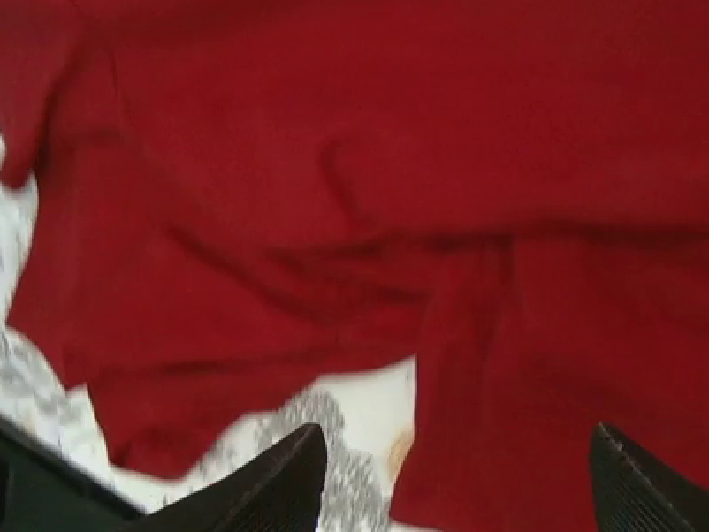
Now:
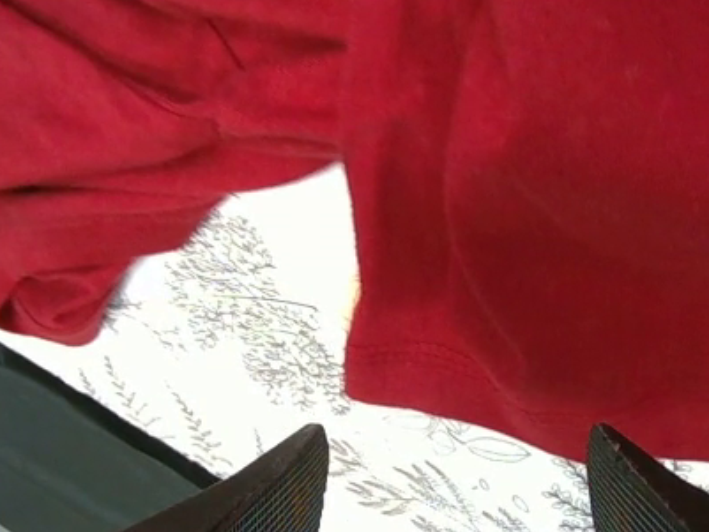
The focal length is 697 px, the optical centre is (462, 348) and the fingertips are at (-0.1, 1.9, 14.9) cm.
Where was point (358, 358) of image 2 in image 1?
[404, 490]
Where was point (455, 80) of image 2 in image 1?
[493, 327]
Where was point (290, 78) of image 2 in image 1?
[388, 314]
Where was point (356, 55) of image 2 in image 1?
[434, 306]
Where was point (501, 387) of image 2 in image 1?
[503, 513]
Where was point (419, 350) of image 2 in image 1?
[448, 487]
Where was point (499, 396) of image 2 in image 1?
[501, 519]
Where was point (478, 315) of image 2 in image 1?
[490, 462]
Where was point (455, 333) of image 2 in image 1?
[472, 475]
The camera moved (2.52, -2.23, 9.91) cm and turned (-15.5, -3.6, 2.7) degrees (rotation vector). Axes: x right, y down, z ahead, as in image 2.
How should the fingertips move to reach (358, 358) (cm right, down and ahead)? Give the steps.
Match in image 1: (404, 490)
Lens distortion: small
With the camera's turn undone = (404, 490) rotated by (15.5, 3.6, -2.7) degrees = (451, 301)
Disparity in x = 451 − 358 = 93 px
Pixels from centre = 451 − 462 = -11 px
Depth = (focal length × move right − pixels from centre × move ahead) / disparity = (697 × 2.52 − (-11) × 9.91) / 93 = (1756.44 − (-109.01)) / 93 = 1865.45 / 93 = 20.1 cm
Right of the camera = (x − centre x) × depth / focal length = (358 − 462) × 20.1 / 697 = -3.0 cm
Down from the camera = (y − centre y) × depth / focal length = (358 − 348) × 20.1 / 697 = 0.3 cm
From the fingertips = (right, down, depth) − fingertips = (-3.0, 0.3, 20.1) − (-0.1, 1.9, 14.9) = (-2.9, -1.6, 5.2) cm
Between the fingers? no
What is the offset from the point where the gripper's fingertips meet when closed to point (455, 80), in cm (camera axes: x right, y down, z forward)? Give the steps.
Match in image 1: (493, 327)
Lens distortion: small
With the camera's turn undone = (493, 327) rotated by (15.5, 3.6, -2.7) degrees = (534, 129)
Disparity in x = 534 − 455 = 79 px
Pixels from centre = 534 − 462 = 72 px
Depth = (focal length × move right − pixels from centre × move ahead) / disparity = (697 × 2.52 − 72 × 9.91) / 79 = (1756.44 − 713.52) / 79 = 1042.92 / 79 = 13.2 cm
Right of the camera = (x − centre x) × depth / focal length = (455 − 462) × 13.2 / 697 = -0.1 cm
Down from the camera = (y − centre y) × depth / focal length = (80 − 348) × 13.2 / 697 = -5.1 cm
From the fingertips = (right, down, depth) − fingertips = (-0.1, -5.1, 13.2) − (-0.1, 1.9, 14.9) = (0.0, -7.0, -1.7) cm
Between the fingers? no
